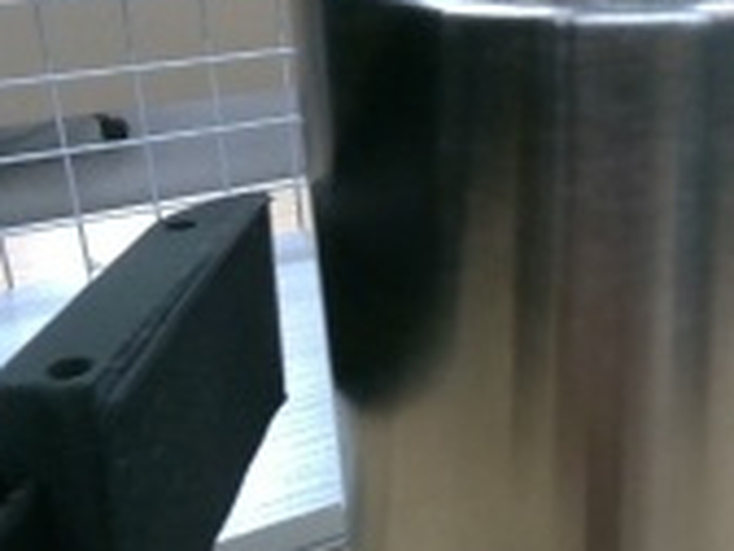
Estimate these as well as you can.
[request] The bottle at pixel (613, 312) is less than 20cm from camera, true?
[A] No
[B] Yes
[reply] B
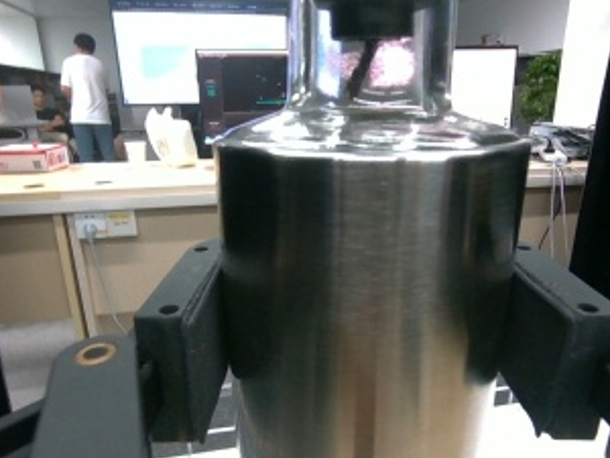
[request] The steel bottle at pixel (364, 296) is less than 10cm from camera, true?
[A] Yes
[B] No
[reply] A
